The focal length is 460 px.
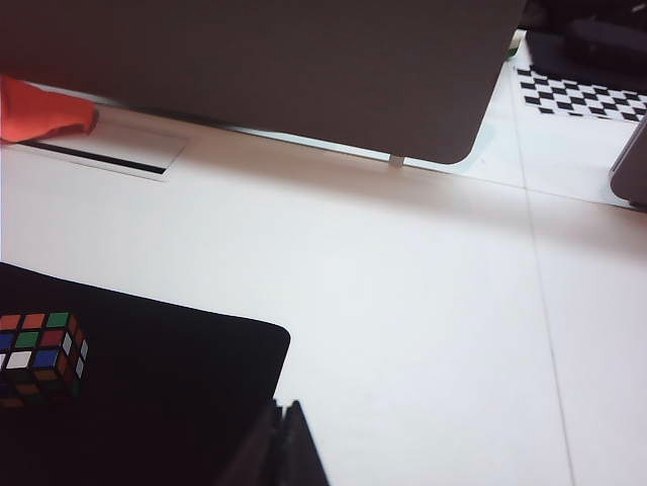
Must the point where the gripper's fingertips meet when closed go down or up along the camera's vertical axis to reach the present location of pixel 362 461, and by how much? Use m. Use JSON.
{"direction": "down", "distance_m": 0.149}

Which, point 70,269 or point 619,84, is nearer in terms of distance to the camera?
point 70,269

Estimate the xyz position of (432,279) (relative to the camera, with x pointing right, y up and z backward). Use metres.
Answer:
(0.123, -0.046, -0.550)

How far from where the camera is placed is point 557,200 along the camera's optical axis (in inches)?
27.07

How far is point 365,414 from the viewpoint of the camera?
421 millimetres

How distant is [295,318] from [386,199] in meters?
0.245

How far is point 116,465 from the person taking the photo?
368 millimetres

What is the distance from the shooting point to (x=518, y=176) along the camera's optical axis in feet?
2.380

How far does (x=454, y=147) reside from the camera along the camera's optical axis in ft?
2.162

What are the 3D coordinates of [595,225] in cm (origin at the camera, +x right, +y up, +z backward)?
(37.7, 2.3, -65.4)

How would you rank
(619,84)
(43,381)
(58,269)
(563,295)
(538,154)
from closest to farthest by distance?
(43,381) → (58,269) → (563,295) → (538,154) → (619,84)

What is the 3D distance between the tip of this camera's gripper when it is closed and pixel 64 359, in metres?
0.360

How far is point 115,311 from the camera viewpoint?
47.4 cm

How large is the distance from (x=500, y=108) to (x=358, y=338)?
24.22 inches

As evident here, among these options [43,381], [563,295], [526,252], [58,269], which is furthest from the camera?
[526,252]

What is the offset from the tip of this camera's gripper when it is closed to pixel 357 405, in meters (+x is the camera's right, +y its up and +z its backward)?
(0.035, -0.115, -0.331)

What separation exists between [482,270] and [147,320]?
15.37 inches

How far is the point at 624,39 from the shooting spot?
103.7 cm

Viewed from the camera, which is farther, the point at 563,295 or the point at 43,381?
the point at 563,295

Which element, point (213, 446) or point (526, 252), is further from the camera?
point (526, 252)

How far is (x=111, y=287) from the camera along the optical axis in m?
0.499

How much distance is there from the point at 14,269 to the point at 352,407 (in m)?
0.390

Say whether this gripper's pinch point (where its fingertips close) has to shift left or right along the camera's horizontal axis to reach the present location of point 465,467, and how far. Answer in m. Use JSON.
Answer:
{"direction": "right", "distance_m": 0.126}

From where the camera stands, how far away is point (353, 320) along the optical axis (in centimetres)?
49.6

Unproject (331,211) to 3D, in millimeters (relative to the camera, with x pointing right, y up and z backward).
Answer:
(2, 41, -625)

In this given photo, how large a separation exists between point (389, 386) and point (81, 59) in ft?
2.128

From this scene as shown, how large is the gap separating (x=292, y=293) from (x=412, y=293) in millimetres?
139
